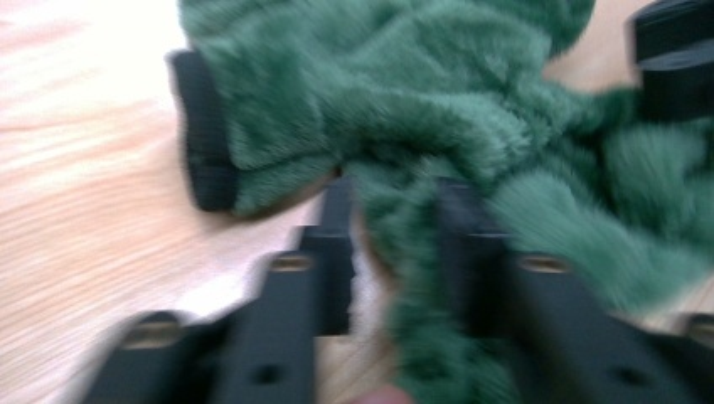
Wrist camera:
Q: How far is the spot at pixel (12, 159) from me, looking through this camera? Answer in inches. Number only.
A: 5.1
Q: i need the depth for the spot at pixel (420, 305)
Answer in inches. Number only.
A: 3.7
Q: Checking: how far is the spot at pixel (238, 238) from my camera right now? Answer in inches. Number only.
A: 5.0
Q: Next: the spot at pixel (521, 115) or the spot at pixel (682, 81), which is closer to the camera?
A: spot at pixel (682, 81)
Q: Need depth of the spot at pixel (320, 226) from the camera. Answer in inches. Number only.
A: 3.2
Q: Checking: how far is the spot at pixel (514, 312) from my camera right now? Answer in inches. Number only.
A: 2.7
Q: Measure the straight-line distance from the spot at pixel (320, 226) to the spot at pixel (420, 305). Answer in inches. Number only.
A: 1.4
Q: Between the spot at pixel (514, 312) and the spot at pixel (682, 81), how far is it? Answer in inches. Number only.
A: 3.4
